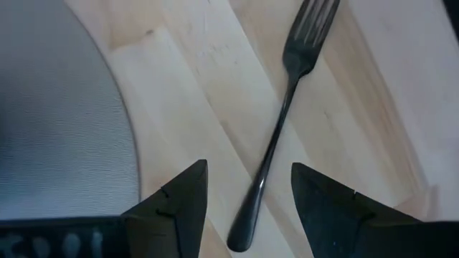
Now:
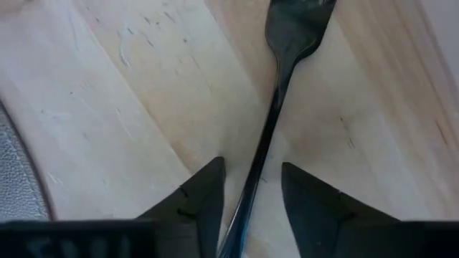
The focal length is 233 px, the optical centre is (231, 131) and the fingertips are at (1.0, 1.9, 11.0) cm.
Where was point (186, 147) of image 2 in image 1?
[230, 125]
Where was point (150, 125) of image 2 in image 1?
[208, 110]
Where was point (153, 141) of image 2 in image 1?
[210, 120]
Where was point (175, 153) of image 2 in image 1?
[222, 128]
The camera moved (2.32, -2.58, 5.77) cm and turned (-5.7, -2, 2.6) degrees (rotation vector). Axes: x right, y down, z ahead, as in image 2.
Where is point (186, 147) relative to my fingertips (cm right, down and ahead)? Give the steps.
Match in image 1: (230, 125)
Lens distortion: small
With the camera's turn undone = (230, 125) rotated by (5.7, 2, -2.6) degrees = (237, 102)
Parallax in x = 237 − 186 = 51 px
Pixels from centre = 237 − 231 = 6 px
Depth = (focal length × move right − pixels from centre × move ahead) / parallax = (233 × 2.32 − 6 × 5.77) / 51 = (540.56 − 34.62) / 51 = 505.94 / 51 = 9.9 cm
Right of the camera = (x − centre x) × depth / focal length = (186 − 231) × 9.9 / 233 = -1.9 cm
Down from the camera = (y − centre y) × depth / focal length = (147 − 131) × 9.9 / 233 = 0.7 cm
Offset = (right, down, depth) − fingertips = (-1.9, 0.7, 9.9) − (1.0, 1.9, 11.0) = (-2.9, -1.2, -1.1) cm
Between the fingers? maybe
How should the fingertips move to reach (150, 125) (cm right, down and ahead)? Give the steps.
Match in image 1: (208, 110)
Lens distortion: small
With the camera's turn undone = (208, 110) rotated by (5.7, 2, -2.6) degrees = (214, 87)
Parallax in x = 214 − 150 = 64 px
Pixels from centre = 214 − 231 = -17 px
Depth = (focal length × move right − pixels from centre × move ahead) / parallax = (233 × 2.32 − (-17) × 5.77) / 64 = (540.56 − (-98.09)) / 64 = 638.65 / 64 = 10.0 cm
Right of the camera = (x − centre x) × depth / focal length = (150 − 231) × 10.0 / 233 = -3.5 cm
Down from the camera = (y − centre y) × depth / focal length = (125 − 131) × 10.0 / 233 = -0.3 cm
Offset = (right, down, depth) − fingertips = (-3.5, -0.3, 10.0) − (1.0, 1.9, 11.0) = (-4.5, -2.2, -1.0) cm
Between the fingers? no
